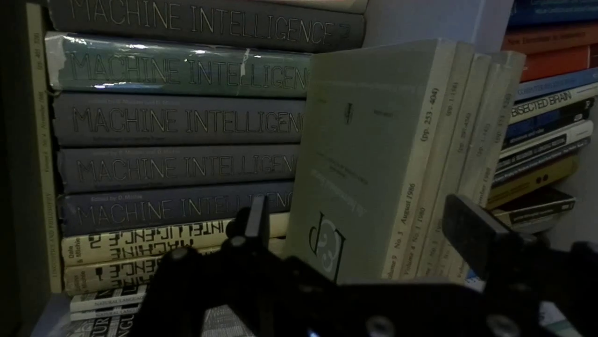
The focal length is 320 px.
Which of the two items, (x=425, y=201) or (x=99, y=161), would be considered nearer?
(x=425, y=201)

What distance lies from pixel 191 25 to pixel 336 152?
0.515 feet

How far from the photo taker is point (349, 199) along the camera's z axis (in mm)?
214

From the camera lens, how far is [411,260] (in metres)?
0.18

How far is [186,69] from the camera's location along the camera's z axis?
265 millimetres

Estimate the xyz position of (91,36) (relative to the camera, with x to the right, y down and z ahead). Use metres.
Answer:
(-0.154, -0.100, 0.243)

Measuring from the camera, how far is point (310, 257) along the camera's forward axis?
0.887 ft

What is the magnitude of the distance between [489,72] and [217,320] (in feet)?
1.00

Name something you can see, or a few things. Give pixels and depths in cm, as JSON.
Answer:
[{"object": "top book", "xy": [359, 126], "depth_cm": 20.7}, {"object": "thin book", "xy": [45, 154], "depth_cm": 25.5}, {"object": "upright books", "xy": [364, 162], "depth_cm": 19.8}]

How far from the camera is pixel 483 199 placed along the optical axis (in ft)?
0.58

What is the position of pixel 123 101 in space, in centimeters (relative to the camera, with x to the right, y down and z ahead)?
(-13.8, -5.3, 25.9)

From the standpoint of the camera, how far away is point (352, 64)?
8.73 inches

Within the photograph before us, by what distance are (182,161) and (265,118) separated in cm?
8.4

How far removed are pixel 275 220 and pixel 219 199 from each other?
0.206 feet

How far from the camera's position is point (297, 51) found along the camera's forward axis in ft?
0.97

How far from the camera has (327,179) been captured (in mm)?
249

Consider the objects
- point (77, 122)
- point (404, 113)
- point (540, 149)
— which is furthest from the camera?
point (540, 149)

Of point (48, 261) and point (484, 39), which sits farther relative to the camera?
point (48, 261)
